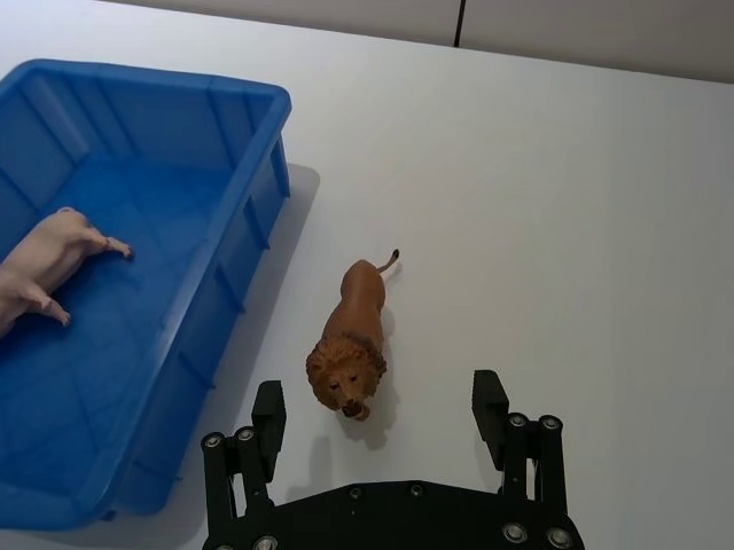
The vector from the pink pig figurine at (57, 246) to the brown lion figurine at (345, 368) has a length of 19.3 cm.
